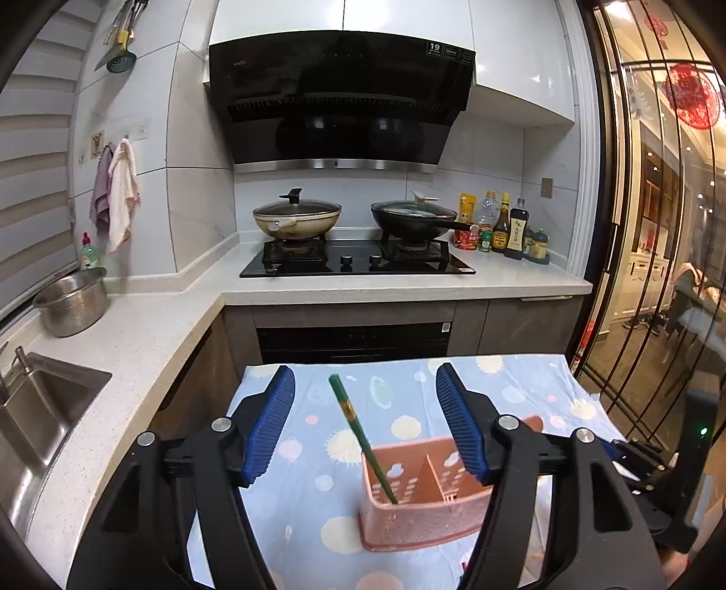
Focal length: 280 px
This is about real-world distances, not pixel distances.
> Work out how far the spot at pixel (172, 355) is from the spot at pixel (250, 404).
Roughly 46.9 centimeters in a straight line.
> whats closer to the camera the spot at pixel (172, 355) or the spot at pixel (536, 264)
Looks like the spot at pixel (172, 355).
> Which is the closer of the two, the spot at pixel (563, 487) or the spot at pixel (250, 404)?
Going with the spot at pixel (563, 487).
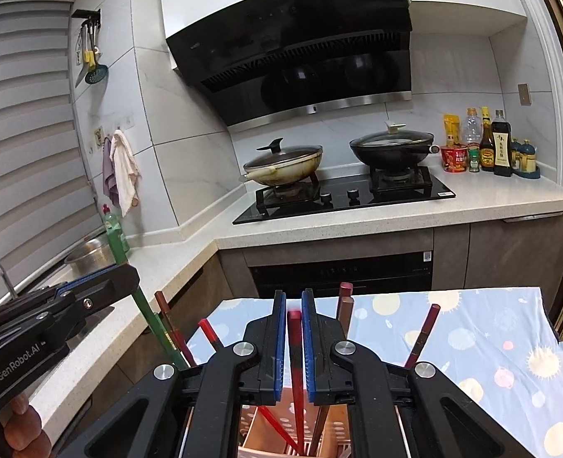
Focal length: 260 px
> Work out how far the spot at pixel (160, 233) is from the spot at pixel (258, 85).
Roughly 73.9 centimeters in a straight line.
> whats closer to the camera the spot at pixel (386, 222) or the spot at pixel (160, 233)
Looks like the spot at pixel (386, 222).
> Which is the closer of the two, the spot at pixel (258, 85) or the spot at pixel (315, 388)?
Going with the spot at pixel (315, 388).
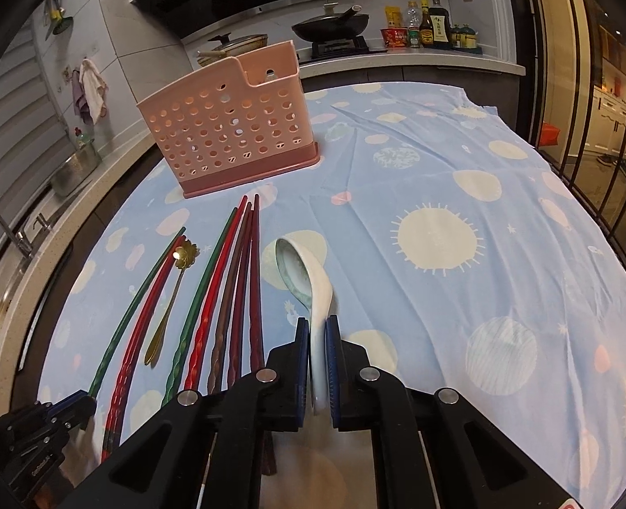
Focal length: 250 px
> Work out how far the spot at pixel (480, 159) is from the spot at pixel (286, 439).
Roughly 30.6 centimeters in a straight line.
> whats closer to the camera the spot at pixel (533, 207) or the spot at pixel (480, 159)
Looks like the spot at pixel (533, 207).
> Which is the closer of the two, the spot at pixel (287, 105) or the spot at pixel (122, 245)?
Going with the spot at pixel (287, 105).
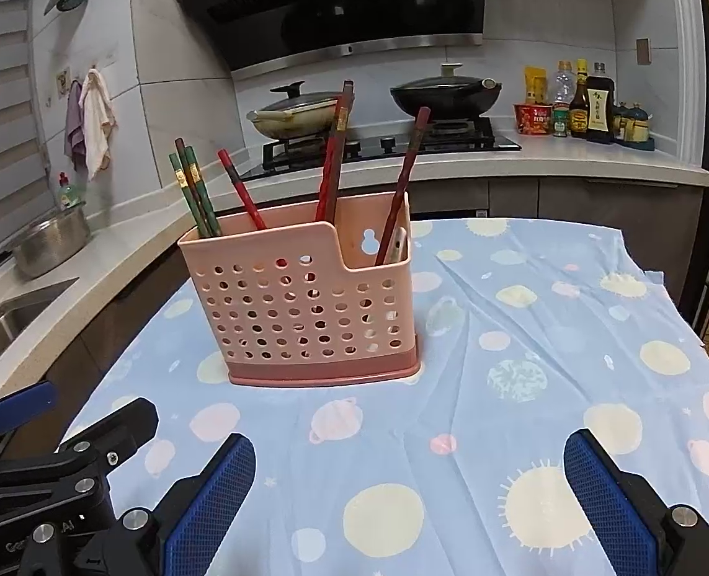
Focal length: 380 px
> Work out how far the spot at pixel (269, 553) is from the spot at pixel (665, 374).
Roughly 35.4 centimeters in a straight line.
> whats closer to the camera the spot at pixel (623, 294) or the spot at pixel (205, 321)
Looks like the spot at pixel (623, 294).
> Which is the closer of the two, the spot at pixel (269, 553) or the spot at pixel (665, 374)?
Going with the spot at pixel (269, 553).
